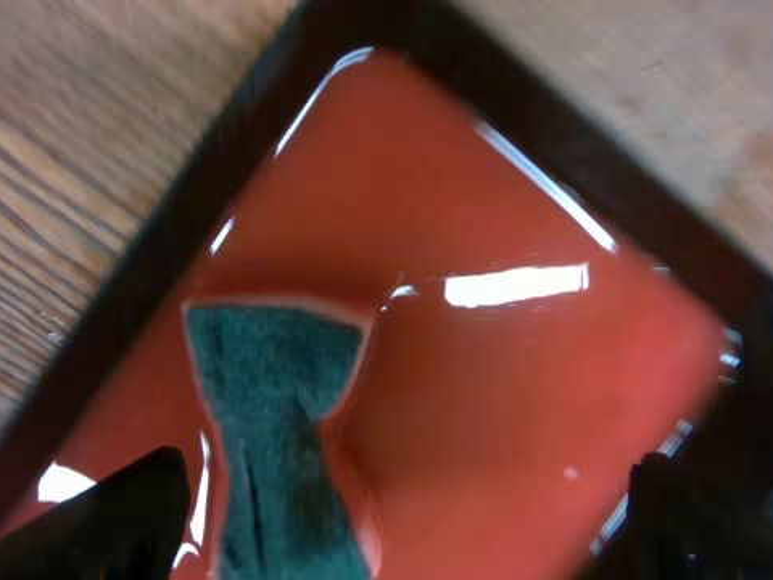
how far till the fingertips are even with the sponge
4.7 centimeters.
gripper to the sponge: go left or go right?
Left.
